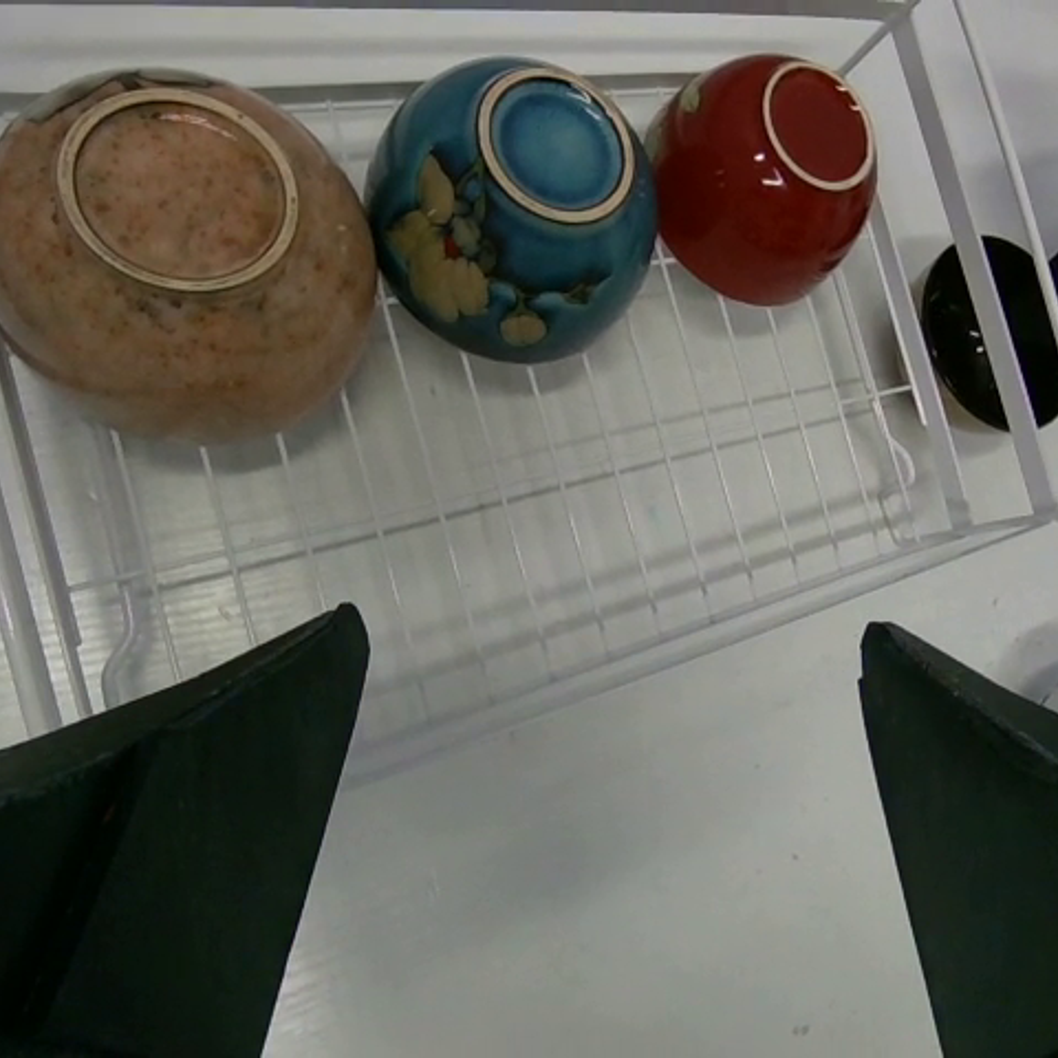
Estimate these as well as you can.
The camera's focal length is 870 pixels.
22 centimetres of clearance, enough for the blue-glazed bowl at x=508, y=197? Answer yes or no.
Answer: Yes
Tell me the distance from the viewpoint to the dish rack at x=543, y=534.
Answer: The camera is 411 millimetres from the dish rack at x=543, y=534.
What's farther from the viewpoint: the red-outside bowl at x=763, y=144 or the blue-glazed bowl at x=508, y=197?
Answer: The red-outside bowl, by depth.
